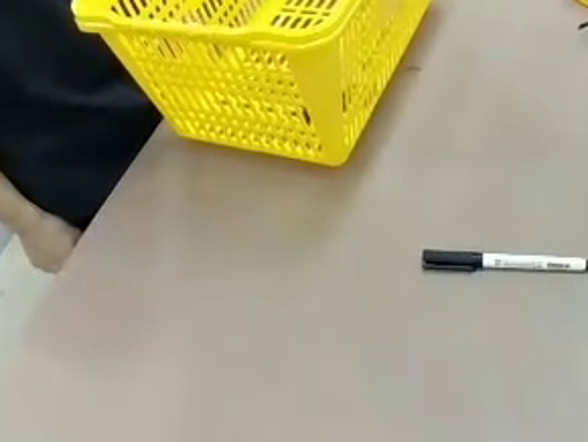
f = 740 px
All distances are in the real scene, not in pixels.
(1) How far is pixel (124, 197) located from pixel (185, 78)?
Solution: 15.6 cm
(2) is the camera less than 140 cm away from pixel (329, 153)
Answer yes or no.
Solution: yes
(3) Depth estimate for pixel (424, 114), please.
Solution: It's 70.4 cm away.
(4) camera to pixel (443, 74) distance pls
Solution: I'd estimate 73.3 cm.
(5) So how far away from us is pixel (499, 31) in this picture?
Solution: That's 75.8 cm.
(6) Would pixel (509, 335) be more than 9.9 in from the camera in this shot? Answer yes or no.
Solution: yes
